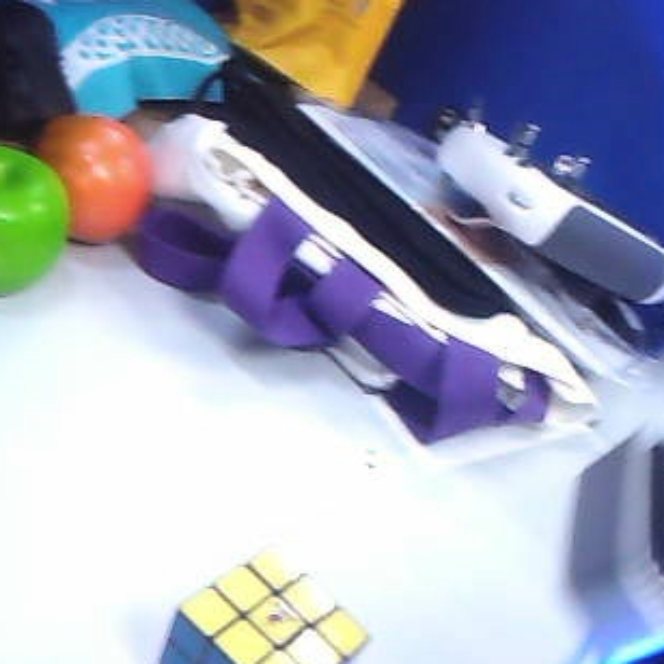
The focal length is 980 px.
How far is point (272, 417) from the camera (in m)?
0.559
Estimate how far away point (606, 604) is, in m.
0.244
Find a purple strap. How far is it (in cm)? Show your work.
Location: (449, 391)
Endpoints: (164, 207), (515, 421)
Apparent size = sqrt((515 - 164)**2 + (421 - 207)**2) = 411 px
True size ~ 25.1 cm
Distance from the camera = focal length * true size / apparent size = 980 * 25.1 / 411 = 59.8 cm
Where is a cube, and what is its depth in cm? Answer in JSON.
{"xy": [261, 643], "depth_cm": 36.7}
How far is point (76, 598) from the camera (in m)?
0.430
